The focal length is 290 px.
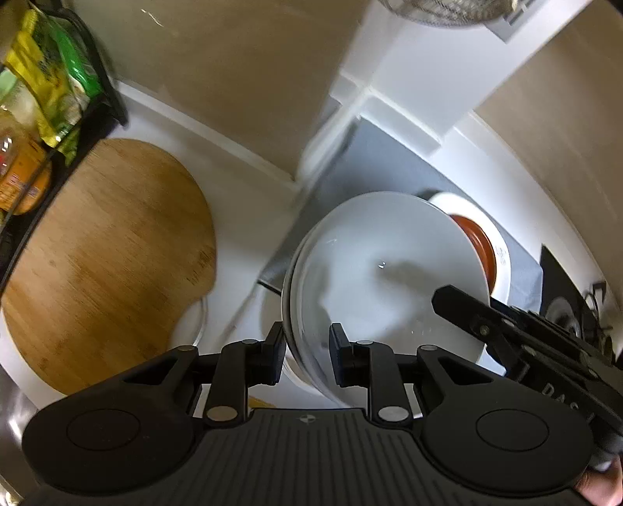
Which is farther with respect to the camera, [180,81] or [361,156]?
[361,156]

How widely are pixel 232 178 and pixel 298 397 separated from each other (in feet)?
0.90

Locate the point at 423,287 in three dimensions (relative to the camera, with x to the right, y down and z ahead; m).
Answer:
(0.071, 0.016, 0.168)

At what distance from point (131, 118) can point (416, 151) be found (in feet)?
1.39

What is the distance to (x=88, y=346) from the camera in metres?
0.26

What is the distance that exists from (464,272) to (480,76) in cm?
28.6

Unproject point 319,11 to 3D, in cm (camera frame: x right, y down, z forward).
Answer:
(0.6, -12.4, 10.5)

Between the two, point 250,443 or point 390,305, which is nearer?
point 250,443

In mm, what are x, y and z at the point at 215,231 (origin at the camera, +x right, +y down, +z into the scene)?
(-108, -35, 332)

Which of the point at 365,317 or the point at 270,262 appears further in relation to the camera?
the point at 270,262

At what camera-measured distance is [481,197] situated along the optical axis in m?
0.46

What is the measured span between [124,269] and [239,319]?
150 mm

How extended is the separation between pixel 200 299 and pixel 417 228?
25.4 cm

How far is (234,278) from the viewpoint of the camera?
13.07 inches

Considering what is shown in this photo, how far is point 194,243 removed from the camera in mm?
318

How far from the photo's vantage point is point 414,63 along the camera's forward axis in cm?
29.4

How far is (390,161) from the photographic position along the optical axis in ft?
1.32

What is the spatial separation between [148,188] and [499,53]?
0.45 metres

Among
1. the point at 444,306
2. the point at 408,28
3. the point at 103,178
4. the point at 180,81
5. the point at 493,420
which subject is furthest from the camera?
the point at 103,178

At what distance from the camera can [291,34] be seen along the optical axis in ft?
0.41

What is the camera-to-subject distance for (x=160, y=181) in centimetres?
31.7

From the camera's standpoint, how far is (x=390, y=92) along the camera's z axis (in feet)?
1.18

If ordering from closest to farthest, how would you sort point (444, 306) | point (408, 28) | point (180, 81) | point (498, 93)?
1. point (444, 306)
2. point (180, 81)
3. point (408, 28)
4. point (498, 93)
